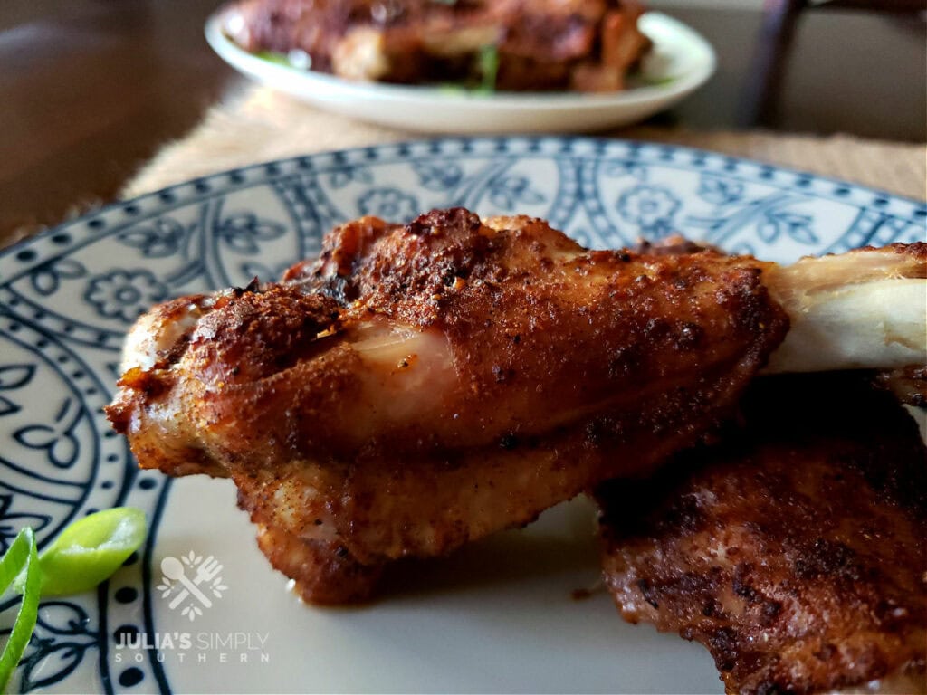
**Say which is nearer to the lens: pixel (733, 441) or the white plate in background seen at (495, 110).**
pixel (733, 441)

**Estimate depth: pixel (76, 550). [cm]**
33.4 centimetres

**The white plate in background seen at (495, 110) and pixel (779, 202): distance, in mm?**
155 millimetres

